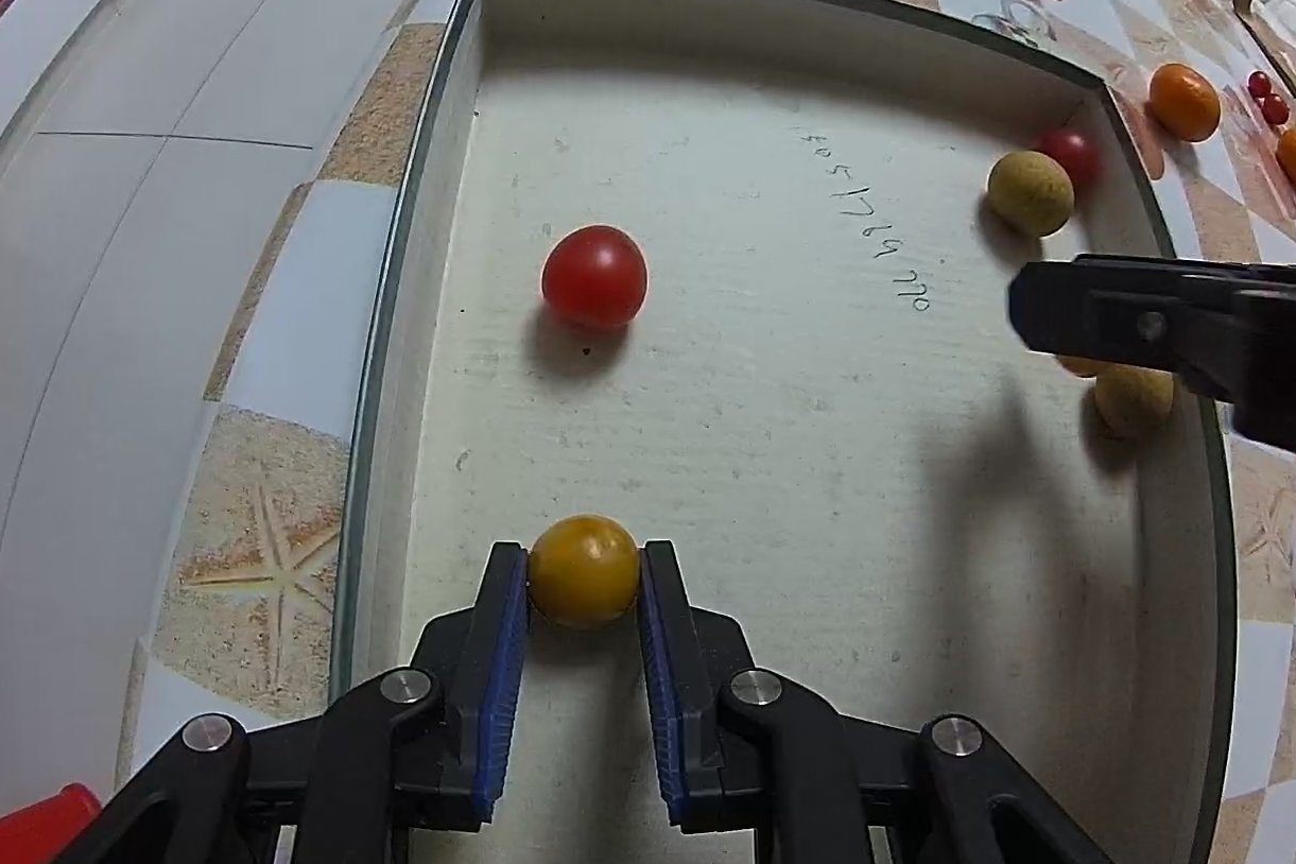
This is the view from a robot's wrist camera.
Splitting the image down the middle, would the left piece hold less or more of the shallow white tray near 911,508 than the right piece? less
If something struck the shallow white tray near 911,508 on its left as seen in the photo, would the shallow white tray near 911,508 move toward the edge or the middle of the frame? the edge
